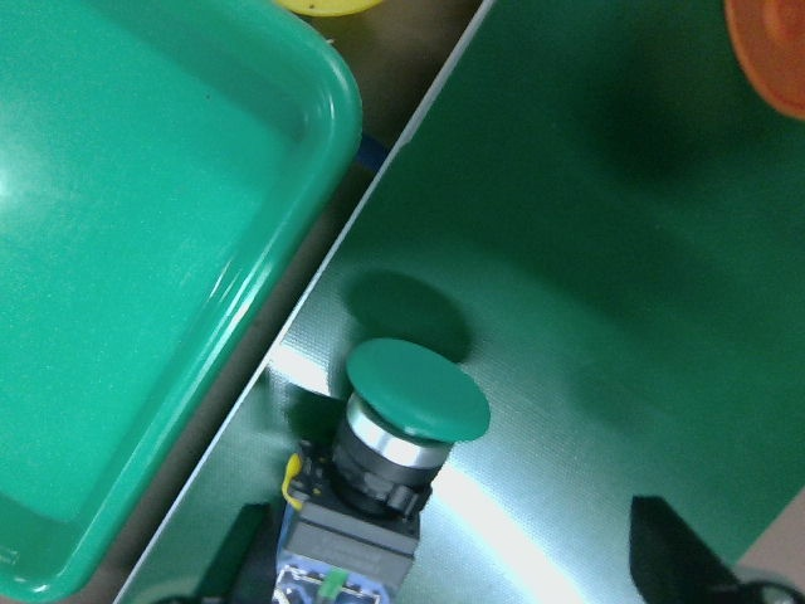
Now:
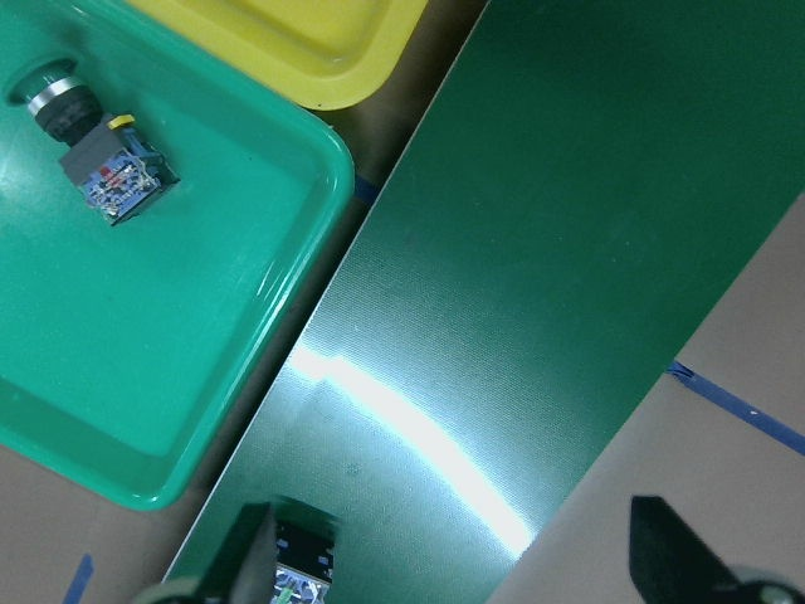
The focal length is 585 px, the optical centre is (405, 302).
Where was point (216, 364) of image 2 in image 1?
[148, 395]
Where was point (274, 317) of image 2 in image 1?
[232, 331]
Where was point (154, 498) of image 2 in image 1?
[45, 587]
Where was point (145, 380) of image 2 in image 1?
[45, 414]
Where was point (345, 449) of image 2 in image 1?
hidden
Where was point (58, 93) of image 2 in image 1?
out of view
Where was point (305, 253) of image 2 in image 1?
[280, 236]
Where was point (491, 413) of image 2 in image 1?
[557, 490]
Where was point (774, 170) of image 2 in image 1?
out of view
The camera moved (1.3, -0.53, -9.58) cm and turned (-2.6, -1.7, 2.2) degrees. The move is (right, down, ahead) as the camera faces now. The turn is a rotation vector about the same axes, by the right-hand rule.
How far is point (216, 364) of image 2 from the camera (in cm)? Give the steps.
Match in image 1: (148, 395)
Lens distortion: small
Corrected for the turn = (148, 395) rotated by (2.6, 1.7, -2.2) degrees = (173, 376)
Disparity in x = 173 - 216 = -43 px
Pixels from centre = 173 - 405 = -232 px
Depth = (focal length · move right - pixels from centre · move ahead) / disparity = (585 · 1.3 - (-232) · (-9.58)) / (-43) = (760.5 - 2222.56) / (-43) = -1462.06 / (-43) = 34.0 cm
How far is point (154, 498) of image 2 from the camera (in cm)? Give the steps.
Match in image 1: (45, 587)
Lens distortion: small
Corrected for the turn = (45, 587) rotated by (2.6, 1.7, -2.2) degrees = (86, 563)
Disparity in x = 86 - 154 = -68 px
Pixels from centre = 86 - 405 = -319 px
Depth = (focal length · move right - pixels from centre · move ahead) / disparity = (585 · 1.3 - (-319) · (-9.58)) / (-68) = (760.5 - 3056.02) / (-68) = -2295.52 / (-68) = 33.8 cm
